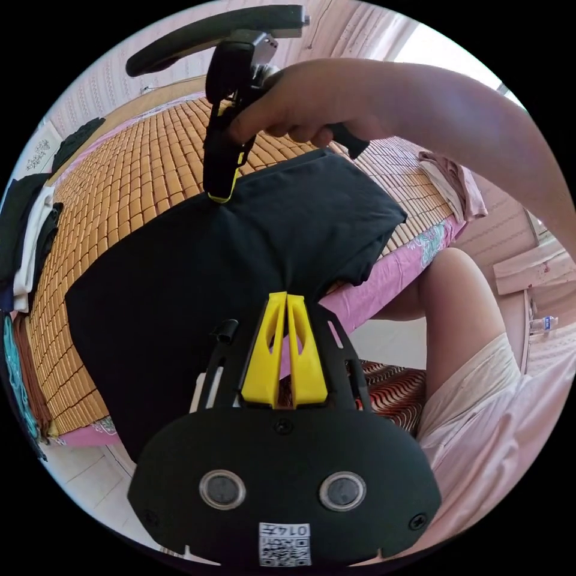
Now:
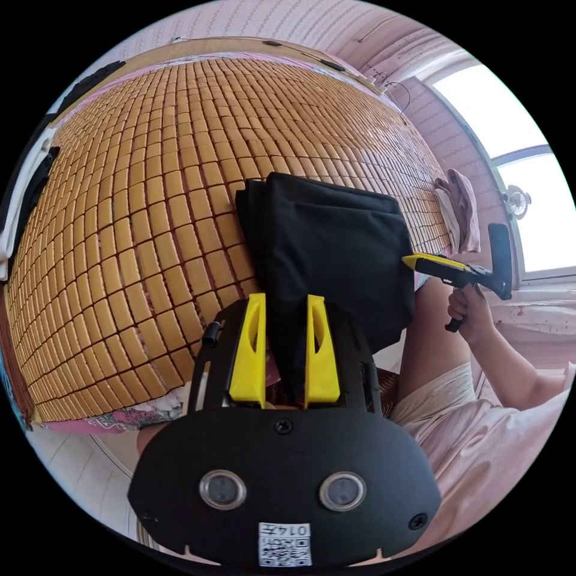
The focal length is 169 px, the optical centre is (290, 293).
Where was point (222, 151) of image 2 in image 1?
[186, 182]
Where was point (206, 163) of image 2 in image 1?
[173, 195]
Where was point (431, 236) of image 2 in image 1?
[425, 208]
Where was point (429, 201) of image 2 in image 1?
[415, 175]
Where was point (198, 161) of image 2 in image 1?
[168, 195]
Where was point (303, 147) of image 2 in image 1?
[259, 158]
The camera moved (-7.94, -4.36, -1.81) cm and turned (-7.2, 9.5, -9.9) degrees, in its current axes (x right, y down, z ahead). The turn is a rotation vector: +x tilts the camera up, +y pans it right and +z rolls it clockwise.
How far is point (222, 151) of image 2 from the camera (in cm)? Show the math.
Match in image 1: (186, 182)
Lens distortion: too large to triangulate
Depth by eye ≈ 19.1 cm
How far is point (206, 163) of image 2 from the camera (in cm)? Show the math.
Match in image 1: (173, 195)
Lens distortion: too large to triangulate
Depth by eye ≈ 18.2 cm
